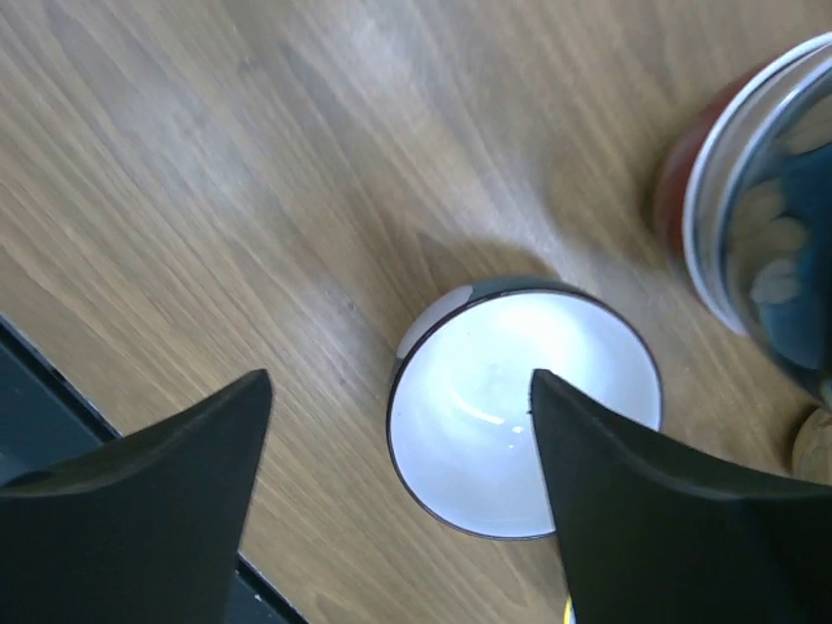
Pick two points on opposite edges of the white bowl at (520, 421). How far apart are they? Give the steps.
Real span ≈ 10.8 cm
Opposite edges: (414, 496), (610, 309)
Apparent span = √((610 − 414)² + (496 − 309)²) = 271 px
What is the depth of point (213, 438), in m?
0.106
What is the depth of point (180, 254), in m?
0.235
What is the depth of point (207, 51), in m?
0.211
